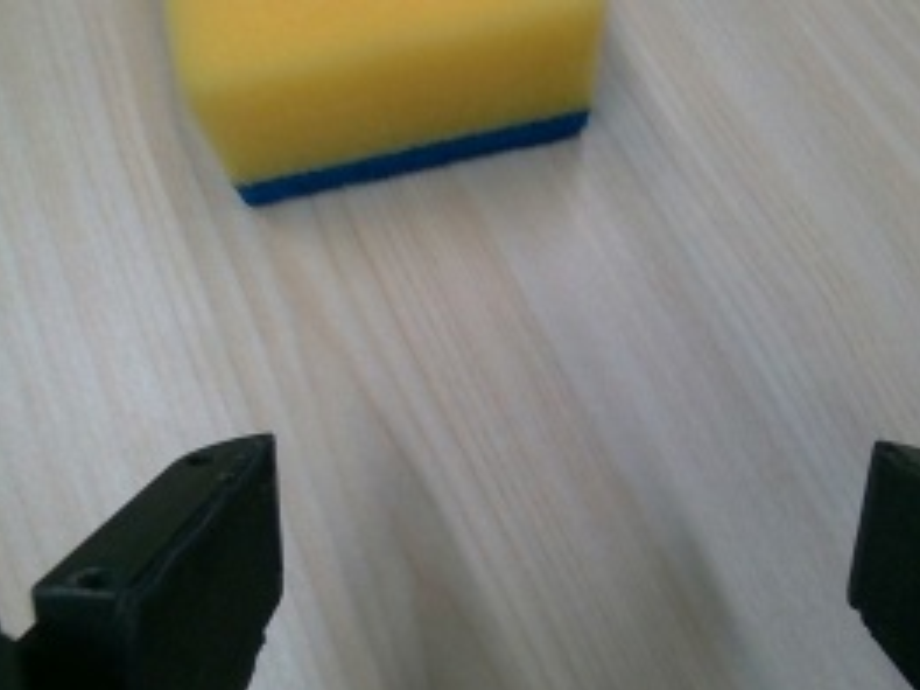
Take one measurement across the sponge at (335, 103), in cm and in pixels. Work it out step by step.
Physical size ≈ 7.0 cm
Opposite edges: (190, 103), (589, 103)
Size in pixels = 589 - 190 = 399 px
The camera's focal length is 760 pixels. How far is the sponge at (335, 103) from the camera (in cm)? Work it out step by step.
Depth = focal length * physical size / size in pixels = 760 * 7.0 / 399 = 13.3 cm
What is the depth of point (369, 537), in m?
0.13
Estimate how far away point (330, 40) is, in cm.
11.7
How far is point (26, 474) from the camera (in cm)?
13.6
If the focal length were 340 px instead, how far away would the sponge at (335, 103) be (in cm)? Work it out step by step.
Depth = focal length * physical size / size in pixels = 340 * 7.0 / 399 = 6.0 cm
